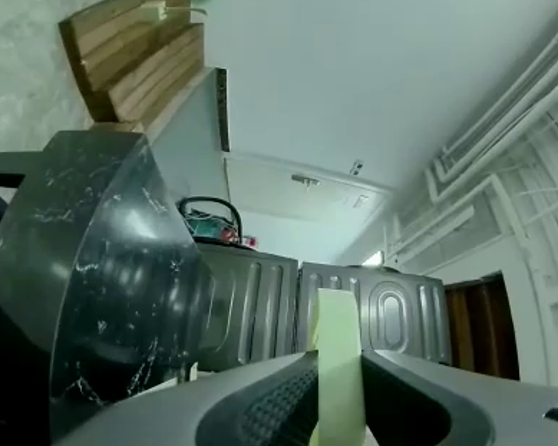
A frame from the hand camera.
Prompt: How far away does the spot at pixel (376, 217) sit from the point where this was shot? In m, please. Just the number.
Response: 3.15

Prompt: Which is closer to the camera if you compare the spot at pixel (442, 334) and the spot at pixel (159, 228)?
Response: spot at pixel (159, 228)

Prompt: Which sits closer to the camera, the spot at pixel (300, 121) or the spot at pixel (304, 66), in this frame?
Response: spot at pixel (304, 66)

Prompt: Range to the spot at pixel (528, 343)? In m, please. Just the number.
Response: 0.69

Prompt: please estimate depth for the spot at pixel (353, 139)
In m, please. Just the number.
Response: 2.13

